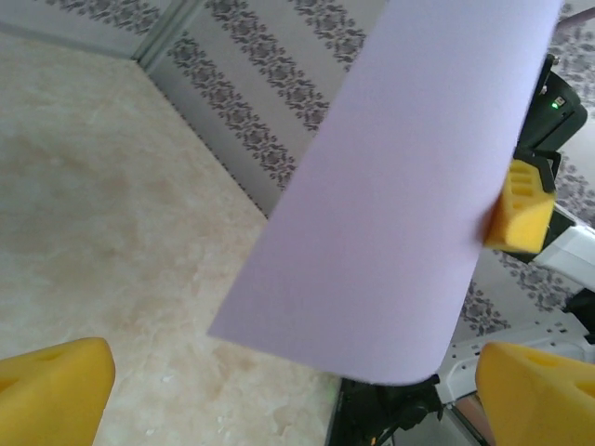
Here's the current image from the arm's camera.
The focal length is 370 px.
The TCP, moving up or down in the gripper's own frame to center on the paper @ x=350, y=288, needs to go 2.8cm down.
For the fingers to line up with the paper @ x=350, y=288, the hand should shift 2.6cm to the right.
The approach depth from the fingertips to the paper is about 6.9cm.
